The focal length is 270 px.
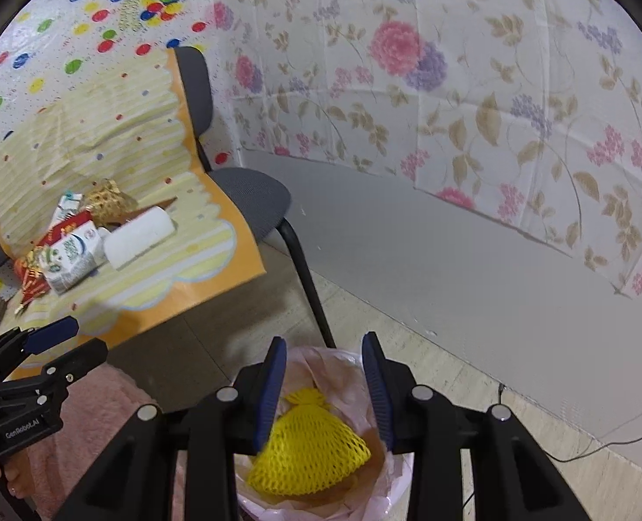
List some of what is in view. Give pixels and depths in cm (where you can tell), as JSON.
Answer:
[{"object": "beige tiled floor", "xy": [453, 364], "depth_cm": 60.9}, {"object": "white foam block", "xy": [139, 237], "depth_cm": 28.5}, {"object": "grey chair", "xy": [253, 193], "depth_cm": 37.1}, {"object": "pale pink plastic bag", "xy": [380, 508]}, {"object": "yellow foam fruit net", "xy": [307, 447]}]

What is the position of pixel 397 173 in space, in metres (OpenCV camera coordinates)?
(0.149, -0.172, 0.497)

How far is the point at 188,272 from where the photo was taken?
0.903ft

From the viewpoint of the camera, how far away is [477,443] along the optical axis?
0.192 feet

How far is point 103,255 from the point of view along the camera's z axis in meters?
0.287

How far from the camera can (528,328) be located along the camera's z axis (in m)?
0.415

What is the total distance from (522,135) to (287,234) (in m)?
0.382

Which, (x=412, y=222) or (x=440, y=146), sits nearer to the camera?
(x=440, y=146)

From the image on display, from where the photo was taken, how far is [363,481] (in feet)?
0.916

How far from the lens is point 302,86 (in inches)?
21.06

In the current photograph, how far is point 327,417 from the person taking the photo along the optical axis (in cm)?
36.4

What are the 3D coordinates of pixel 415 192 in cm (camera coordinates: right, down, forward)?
(18.2, -13.3, 49.1)

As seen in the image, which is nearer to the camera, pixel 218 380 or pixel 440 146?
pixel 440 146

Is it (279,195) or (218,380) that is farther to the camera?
(218,380)

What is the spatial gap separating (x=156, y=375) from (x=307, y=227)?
0.663 m

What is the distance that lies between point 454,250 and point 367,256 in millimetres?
252

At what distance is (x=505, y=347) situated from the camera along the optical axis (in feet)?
1.573

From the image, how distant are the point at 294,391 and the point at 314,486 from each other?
6.38 inches
